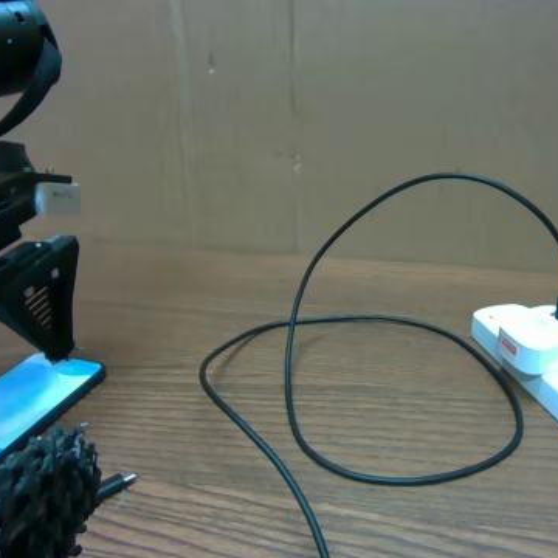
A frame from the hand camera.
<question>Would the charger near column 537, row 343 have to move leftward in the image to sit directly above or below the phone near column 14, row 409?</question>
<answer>yes</answer>
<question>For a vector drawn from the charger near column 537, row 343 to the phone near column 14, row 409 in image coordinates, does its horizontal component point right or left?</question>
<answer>left</answer>
